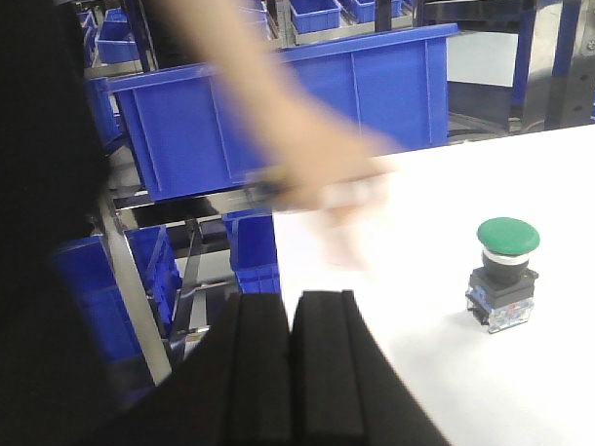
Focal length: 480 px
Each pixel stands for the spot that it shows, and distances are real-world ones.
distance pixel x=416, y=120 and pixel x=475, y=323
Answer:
394 mm
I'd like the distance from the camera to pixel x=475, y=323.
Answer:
348 mm
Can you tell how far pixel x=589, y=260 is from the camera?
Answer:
392 mm
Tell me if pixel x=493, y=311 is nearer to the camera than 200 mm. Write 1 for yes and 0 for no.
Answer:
0
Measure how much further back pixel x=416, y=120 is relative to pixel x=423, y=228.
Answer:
217 mm
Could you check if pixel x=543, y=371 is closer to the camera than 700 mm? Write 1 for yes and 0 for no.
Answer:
1
